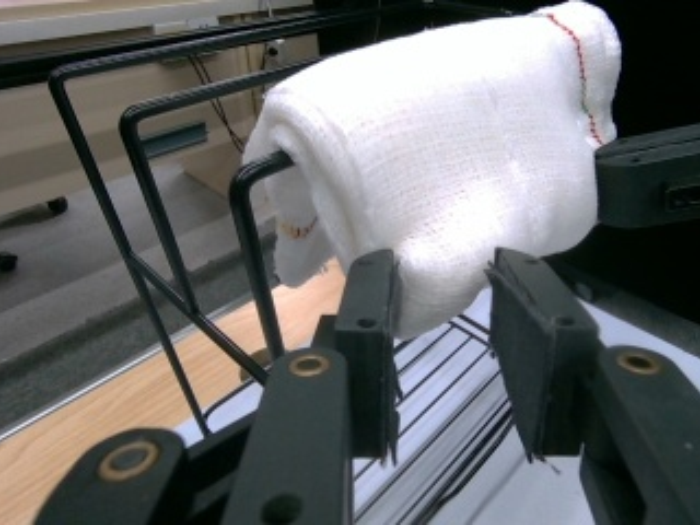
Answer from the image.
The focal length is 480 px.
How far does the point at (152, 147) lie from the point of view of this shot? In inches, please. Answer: 52.8 inches
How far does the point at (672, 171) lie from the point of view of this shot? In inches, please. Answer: 5.4 inches
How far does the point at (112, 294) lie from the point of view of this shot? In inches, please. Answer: 56.5 inches
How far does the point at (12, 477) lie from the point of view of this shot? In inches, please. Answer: 13.9 inches
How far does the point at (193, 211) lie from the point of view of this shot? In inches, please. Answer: 71.3 inches
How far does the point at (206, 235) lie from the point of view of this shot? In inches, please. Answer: 66.1 inches
